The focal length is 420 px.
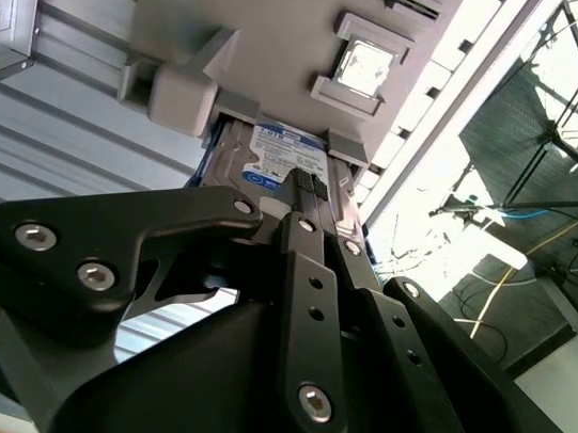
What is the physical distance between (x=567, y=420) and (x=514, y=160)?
3.165ft

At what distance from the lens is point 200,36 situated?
32.3cm

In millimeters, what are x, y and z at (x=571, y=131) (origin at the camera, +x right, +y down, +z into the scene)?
(802, -241, 1215)

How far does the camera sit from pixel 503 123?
1.216 metres

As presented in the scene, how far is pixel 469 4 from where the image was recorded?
1.028 ft

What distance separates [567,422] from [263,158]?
173.6 cm

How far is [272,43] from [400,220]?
3.757 feet

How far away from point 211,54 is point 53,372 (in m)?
0.219

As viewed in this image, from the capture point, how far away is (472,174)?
130.1 centimetres

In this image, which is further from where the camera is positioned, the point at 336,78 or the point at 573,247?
the point at 573,247

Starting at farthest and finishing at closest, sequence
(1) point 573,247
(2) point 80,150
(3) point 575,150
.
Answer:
(1) point 573,247
(3) point 575,150
(2) point 80,150

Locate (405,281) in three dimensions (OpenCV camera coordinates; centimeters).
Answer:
(3.4, 1.9, 12.3)

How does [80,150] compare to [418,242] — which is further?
[418,242]

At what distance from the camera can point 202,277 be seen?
10.9cm

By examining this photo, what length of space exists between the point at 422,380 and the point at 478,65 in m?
0.322

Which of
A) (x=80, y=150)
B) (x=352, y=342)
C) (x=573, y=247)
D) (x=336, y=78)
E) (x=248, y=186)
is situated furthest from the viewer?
(x=573, y=247)

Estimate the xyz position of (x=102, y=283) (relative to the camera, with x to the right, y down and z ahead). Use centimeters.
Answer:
(-3.1, 1.1, 7.0)

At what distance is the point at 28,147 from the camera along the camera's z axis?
38.1 cm

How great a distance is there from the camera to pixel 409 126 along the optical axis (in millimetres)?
363

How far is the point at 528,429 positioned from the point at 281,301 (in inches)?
2.16

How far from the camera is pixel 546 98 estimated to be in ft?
3.859

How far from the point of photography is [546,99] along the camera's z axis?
117.8 centimetres

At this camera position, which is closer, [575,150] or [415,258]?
[575,150]
